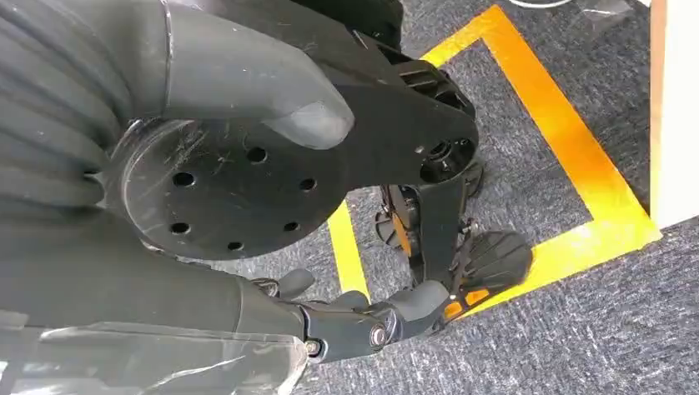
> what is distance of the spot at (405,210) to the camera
34.8 cm.
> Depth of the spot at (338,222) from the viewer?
79.3 cm.
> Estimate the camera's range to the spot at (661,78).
23.8 cm.
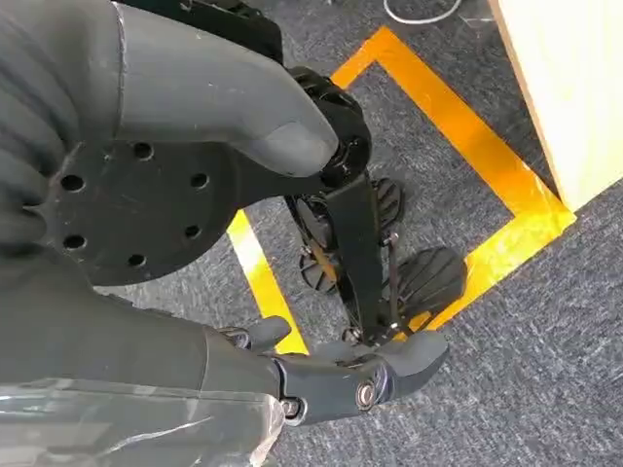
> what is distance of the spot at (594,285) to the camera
49.8 cm.
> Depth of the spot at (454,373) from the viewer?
56.2 cm.
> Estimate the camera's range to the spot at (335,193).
35.2 cm.
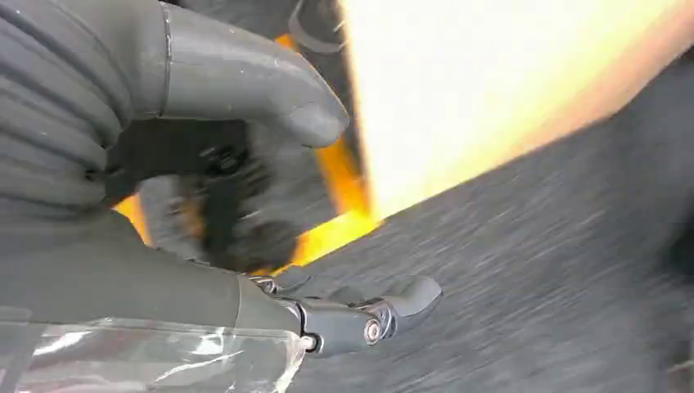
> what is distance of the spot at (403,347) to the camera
60.6 cm.
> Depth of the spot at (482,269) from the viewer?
64.5 cm.
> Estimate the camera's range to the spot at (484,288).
63.3 cm.
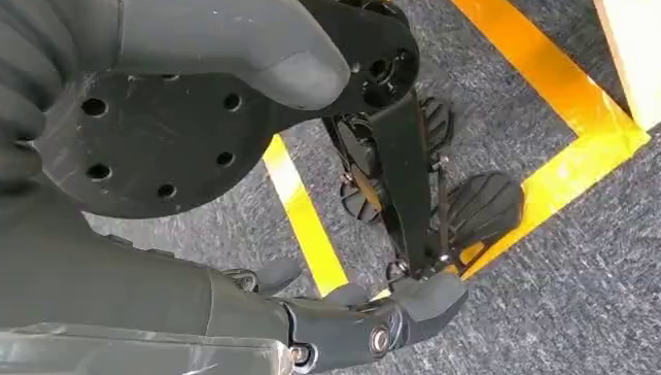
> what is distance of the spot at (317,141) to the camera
83.7 cm.
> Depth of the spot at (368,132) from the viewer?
36.5 cm.
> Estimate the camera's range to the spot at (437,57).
72.3 cm.
